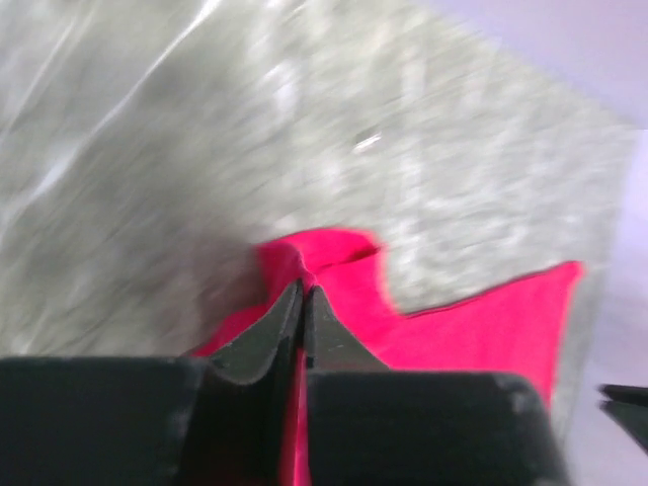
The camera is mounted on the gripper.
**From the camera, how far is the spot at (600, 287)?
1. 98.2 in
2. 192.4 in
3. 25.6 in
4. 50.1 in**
3

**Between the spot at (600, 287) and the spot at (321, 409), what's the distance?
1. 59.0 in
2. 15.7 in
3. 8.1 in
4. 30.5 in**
4

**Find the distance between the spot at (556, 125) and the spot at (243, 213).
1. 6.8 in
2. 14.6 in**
2

